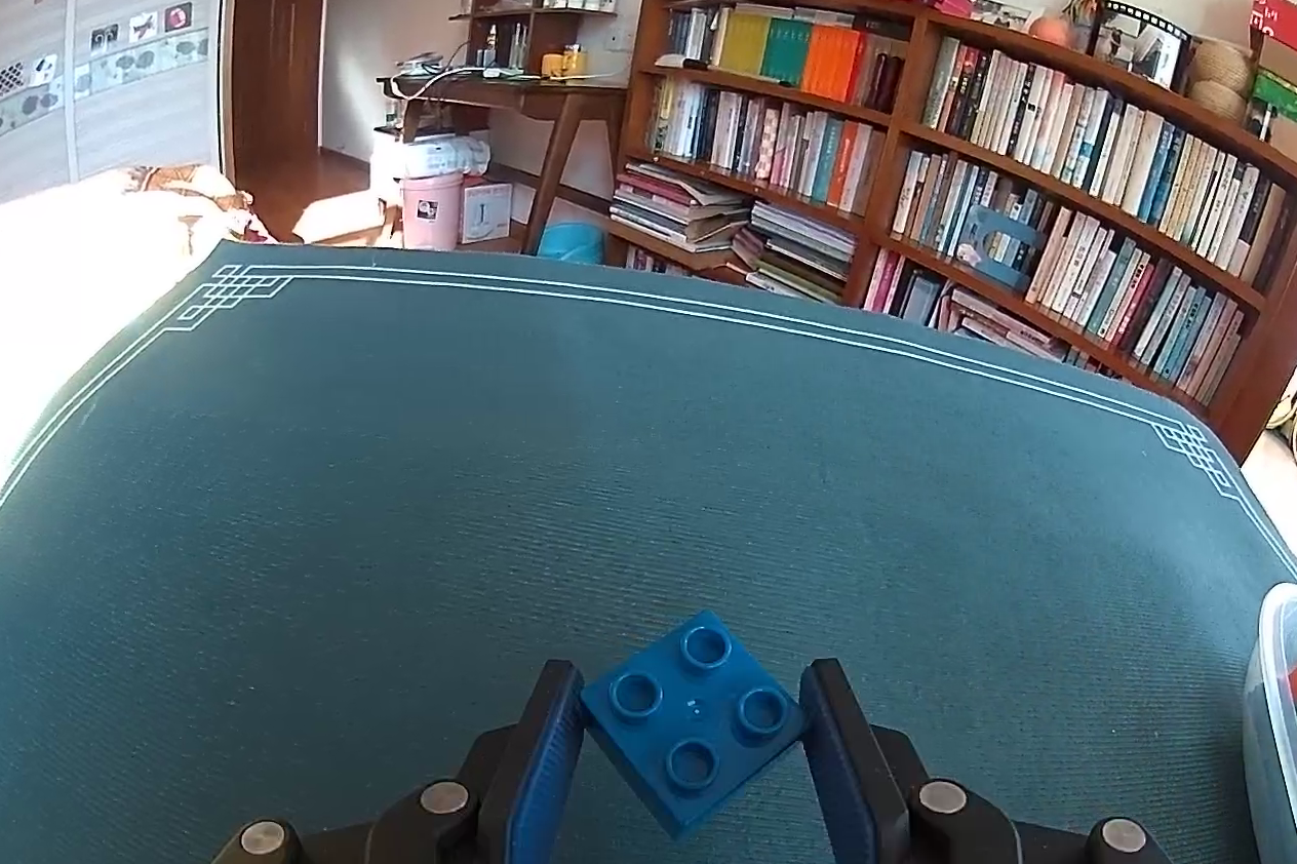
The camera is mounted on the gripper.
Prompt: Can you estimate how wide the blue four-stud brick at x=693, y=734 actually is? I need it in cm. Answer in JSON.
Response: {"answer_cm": 3.2}

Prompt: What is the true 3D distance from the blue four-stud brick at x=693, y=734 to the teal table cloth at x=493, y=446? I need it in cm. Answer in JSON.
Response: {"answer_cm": 15.7}

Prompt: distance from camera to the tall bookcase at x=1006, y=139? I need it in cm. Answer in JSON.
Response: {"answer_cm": 94.9}

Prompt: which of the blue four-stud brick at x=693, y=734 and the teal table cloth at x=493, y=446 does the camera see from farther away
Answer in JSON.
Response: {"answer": "teal table cloth"}

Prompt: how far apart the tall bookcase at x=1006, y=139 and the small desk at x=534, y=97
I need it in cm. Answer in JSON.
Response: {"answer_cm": 114.8}

